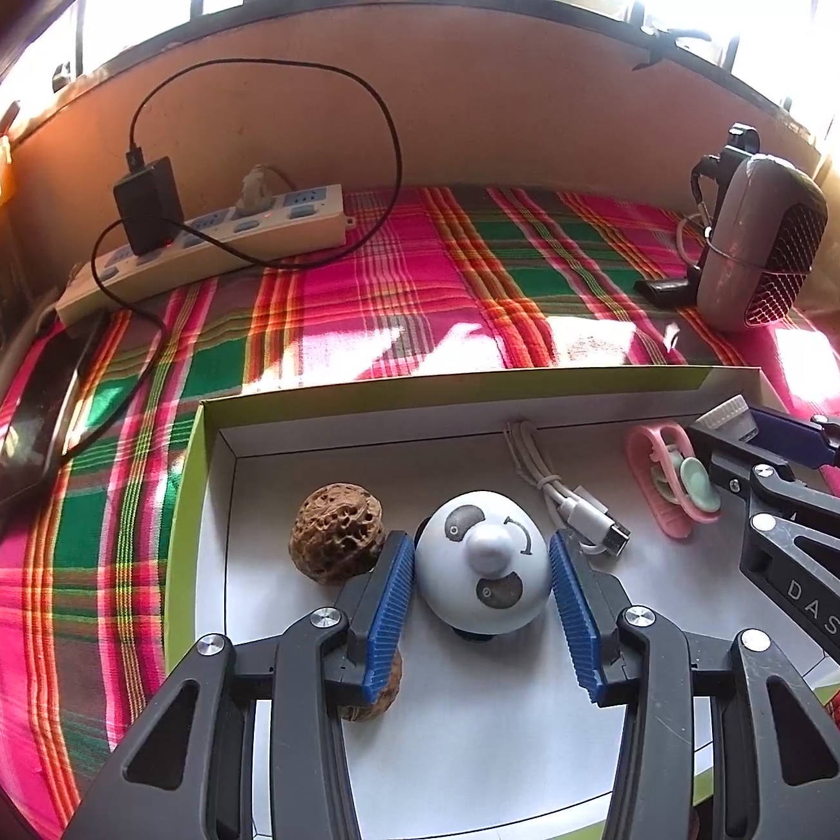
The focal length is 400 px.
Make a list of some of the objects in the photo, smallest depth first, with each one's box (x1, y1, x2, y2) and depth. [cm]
- brown walnut: [289, 483, 386, 584], 10.2 cm
- white USB cable: [504, 421, 630, 557], 12.9 cm
- pink plastic clip: [626, 421, 719, 539], 15.3 cm
- gray mesh speaker: [697, 154, 827, 331], 16.7 cm
- white power strip: [56, 185, 355, 326], 21.6 cm
- white plug: [235, 164, 273, 216], 22.0 cm

